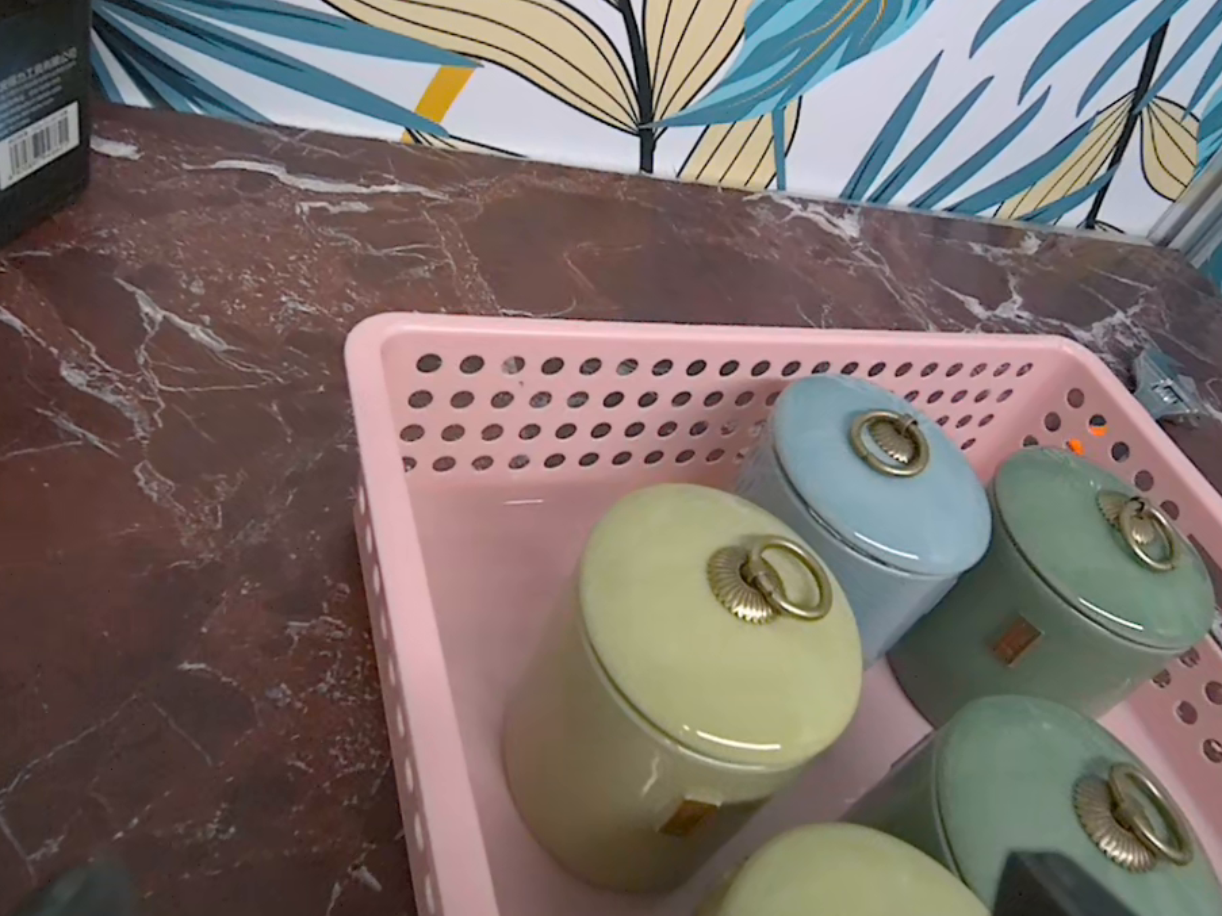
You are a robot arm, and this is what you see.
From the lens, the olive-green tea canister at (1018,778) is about 9.1 inches away.
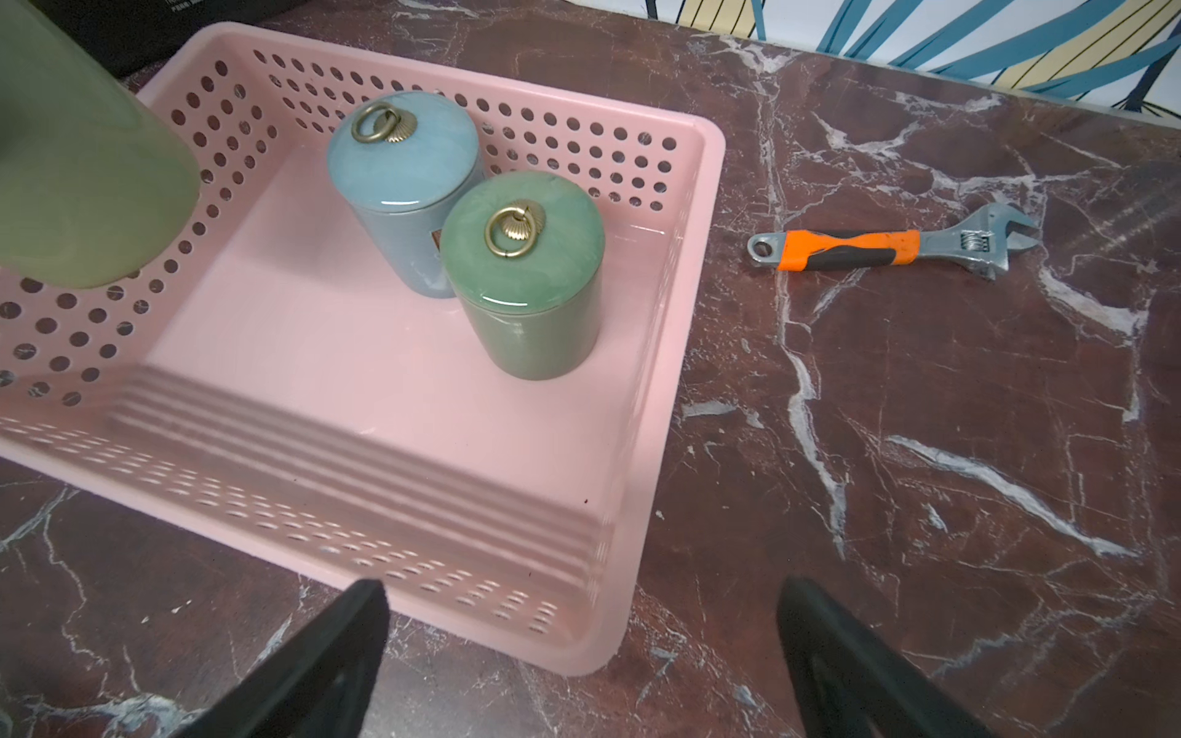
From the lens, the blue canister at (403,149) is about 8.3 inches away.
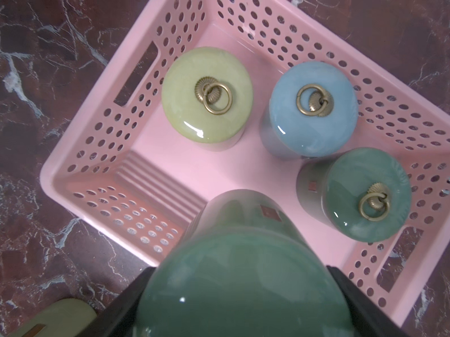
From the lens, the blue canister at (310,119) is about 6.3 inches away.
